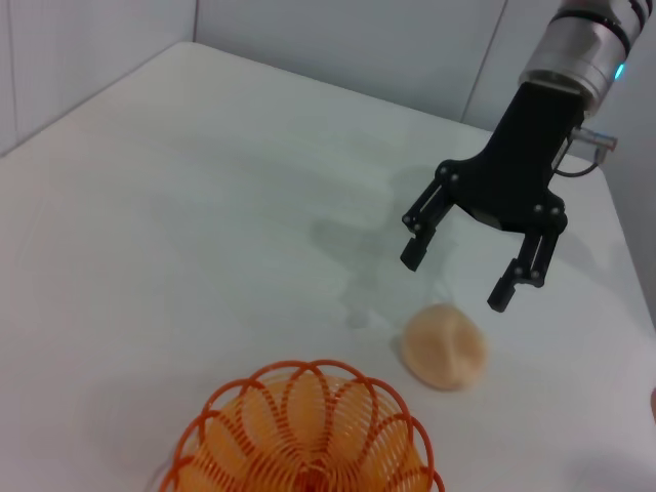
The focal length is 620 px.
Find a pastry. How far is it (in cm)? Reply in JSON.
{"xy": [443, 347], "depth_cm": 44.3}
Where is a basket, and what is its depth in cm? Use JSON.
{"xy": [309, 420], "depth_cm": 38.0}
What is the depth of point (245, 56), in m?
0.88
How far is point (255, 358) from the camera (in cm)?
42.7
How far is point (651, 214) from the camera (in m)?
0.87
